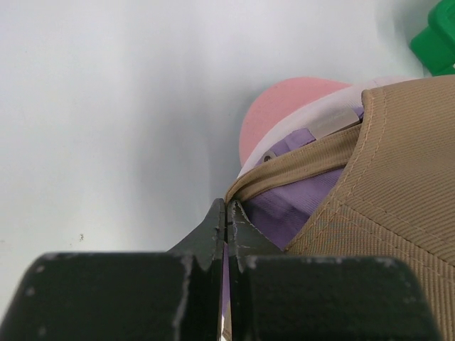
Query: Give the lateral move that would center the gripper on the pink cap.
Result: 69 mm right.
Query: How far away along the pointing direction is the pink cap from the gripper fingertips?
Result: 182 mm.
